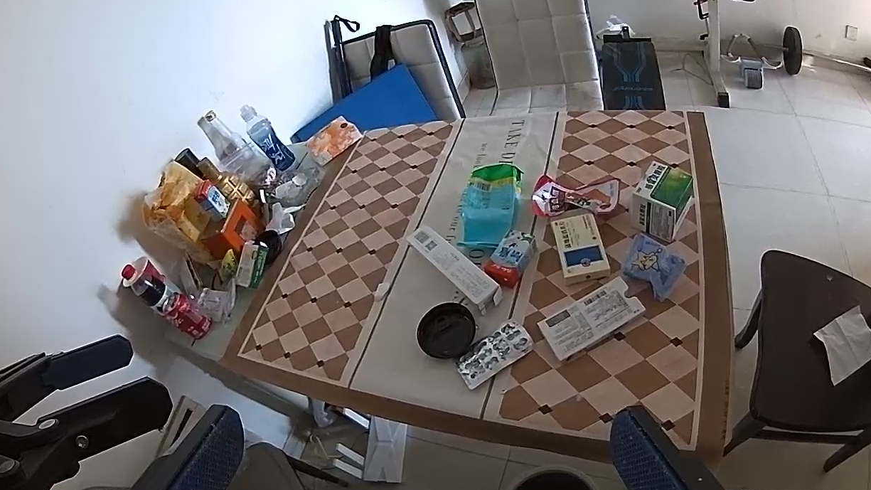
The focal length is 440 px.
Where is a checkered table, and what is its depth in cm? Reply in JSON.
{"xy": [316, 282], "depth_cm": 82.9}
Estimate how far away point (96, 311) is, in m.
0.786
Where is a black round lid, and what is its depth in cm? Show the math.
Position in the image: (446, 331)
Edges: (417, 331), (476, 331)
Apparent size = 476 - 417 = 59 px
Real size ≈ 8.9 cm
Depth = focal length · real size / apparent size = 440 · 8.9 / 59 = 66.4 cm
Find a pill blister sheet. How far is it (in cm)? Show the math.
Position in the image: (494, 354)
Edges: (461, 375), (526, 332)
Apparent size = √((526 - 461)² + (375 - 332)²) = 78 px
Real size ≈ 11.0 cm
Depth = focal length · real size / apparent size = 440 · 11.0 / 78 = 62.1 cm
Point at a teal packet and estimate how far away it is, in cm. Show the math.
Position in the image: (488, 206)
Edges: (461, 206), (516, 213)
Apparent size = √((516 - 461)² + (213 - 206)²) = 55 px
Real size ≈ 9.6 cm
Depth = focal length · real size / apparent size = 440 · 9.6 / 55 = 76.8 cm
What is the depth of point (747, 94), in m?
1.713
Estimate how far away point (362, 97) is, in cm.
129.6
